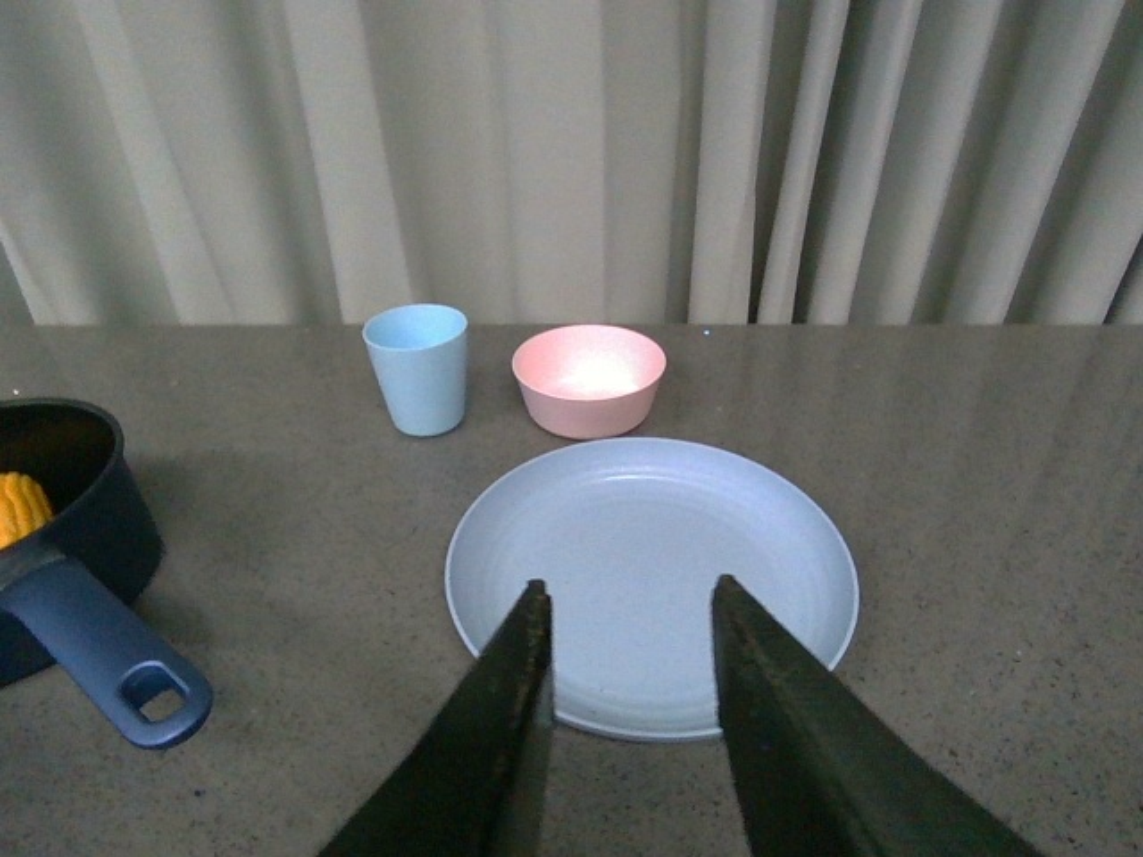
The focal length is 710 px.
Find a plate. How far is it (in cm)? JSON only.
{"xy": [629, 525], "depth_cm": 44.3}
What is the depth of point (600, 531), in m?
0.440
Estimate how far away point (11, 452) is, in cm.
45.2
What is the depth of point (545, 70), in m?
0.572
